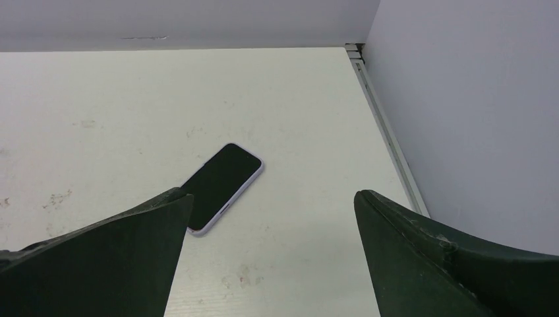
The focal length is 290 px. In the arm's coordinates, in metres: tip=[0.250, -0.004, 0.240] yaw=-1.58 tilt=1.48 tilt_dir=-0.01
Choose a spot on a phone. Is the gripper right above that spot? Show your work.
Phone: pixel (216, 185)
Where the gripper would land: (264, 287)
Gap right in the picture ≈ -0.073 m
Gap up in the picture ≈ 0.135 m
Picture right, in the arm's axes = (cos(yaw), sin(yaw)) = (cos(-1.58), sin(-1.58)) = (-0.009, -1.000)
Picture up, in the arm's axes = (-sin(yaw), cos(yaw)) = (1.000, -0.009)
Move = gap right * picture right + gap up * picture up = -0.073 * (-0.009, -1.000) + 0.135 * (1.000, -0.009) = (0.136, 0.072) m
New position = tip + move = (0.250, -0.004) + (0.136, 0.072) = (0.386, 0.068) m
Distance to move = sqrt(0.136^2 + 0.072^2) = 0.154 m
Lined up (within 0.02 m)? 0.154 >= 0.02, so no
